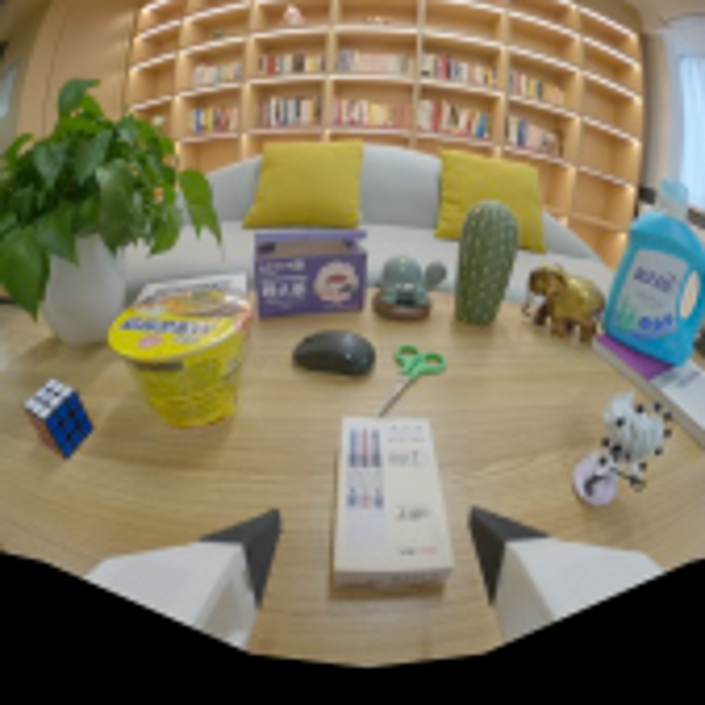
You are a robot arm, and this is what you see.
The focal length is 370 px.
Euclidean distance the surface at <298, 127> to the surface at <335, 127>:
0.8 ft.
the surface at <452, 352> observed depth:
1.5 ft.
depth reading for the surface at <381, 444>:
0.9 ft.
the surface at <239, 193> → the surface at <444, 102> length:
5.3 ft.
the surface at <298, 127> or the surface at <239, 193> in front:
The surface at <239, 193>.
camera range to the surface at <335, 127>:
7.0 ft.
